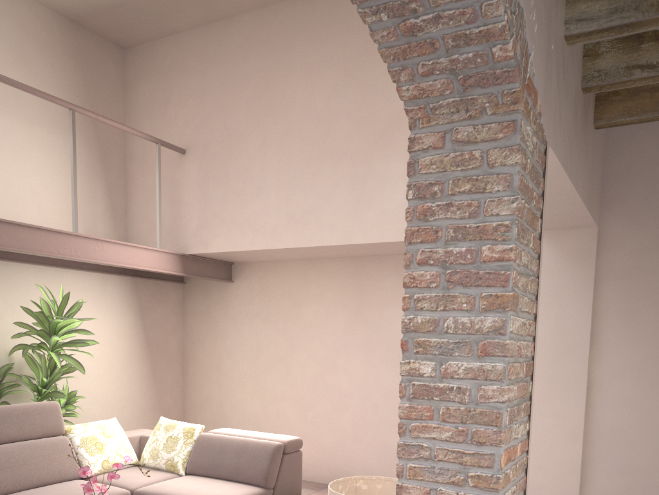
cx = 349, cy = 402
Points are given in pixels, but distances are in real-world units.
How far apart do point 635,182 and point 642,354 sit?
1114 mm

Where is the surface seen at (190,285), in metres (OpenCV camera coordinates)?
(-1.79, -1.32, 6.55)

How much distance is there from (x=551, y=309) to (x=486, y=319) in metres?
2.26

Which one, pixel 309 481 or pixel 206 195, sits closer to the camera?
pixel 206 195

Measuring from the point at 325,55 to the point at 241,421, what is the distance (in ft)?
11.7

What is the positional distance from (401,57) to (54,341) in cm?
369

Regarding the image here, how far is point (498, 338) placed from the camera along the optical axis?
6.47 ft

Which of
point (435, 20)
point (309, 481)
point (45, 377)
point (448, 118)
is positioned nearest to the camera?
point (435, 20)

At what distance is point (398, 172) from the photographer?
14.9 ft

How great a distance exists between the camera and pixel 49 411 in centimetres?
429

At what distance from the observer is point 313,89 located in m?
4.83

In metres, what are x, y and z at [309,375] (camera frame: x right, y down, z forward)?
(-0.40, -0.28, 5.90)

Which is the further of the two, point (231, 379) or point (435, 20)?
point (231, 379)

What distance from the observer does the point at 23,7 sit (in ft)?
16.1

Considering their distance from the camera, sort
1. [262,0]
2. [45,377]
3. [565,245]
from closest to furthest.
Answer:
[565,245], [45,377], [262,0]

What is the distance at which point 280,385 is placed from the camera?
239 inches

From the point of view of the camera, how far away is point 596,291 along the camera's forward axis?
394 cm

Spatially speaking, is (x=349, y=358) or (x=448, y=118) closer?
(x=448, y=118)

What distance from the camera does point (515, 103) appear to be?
6.15ft

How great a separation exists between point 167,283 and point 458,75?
16.8ft

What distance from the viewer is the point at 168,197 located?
224 inches

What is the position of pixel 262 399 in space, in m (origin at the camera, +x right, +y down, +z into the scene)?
(-0.93, -0.04, 6.20)

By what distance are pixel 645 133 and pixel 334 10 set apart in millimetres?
2640
